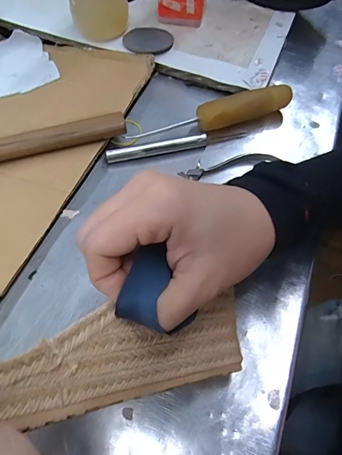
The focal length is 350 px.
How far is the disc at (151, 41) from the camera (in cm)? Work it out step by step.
Opposite edges: (122, 38), (173, 43)
Physical span ≈ 5.9 cm
Span in pixels = √((173 - 122)² + (43 - 38)²) = 51 px
Distance = focal length · physical span / span in pixels = 350 · 5.9 / 51 = 40.5 cm
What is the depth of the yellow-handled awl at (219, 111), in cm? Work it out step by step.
Opposite edges: (125, 138), (292, 89)
Physical span ≈ 17.8 cm
Span in pixels = √((292 - 125)² + (138 - 89)²) = 174 px
Distance = focal length · physical span / span in pixels = 350 · 17.8 / 174 = 35.8 cm
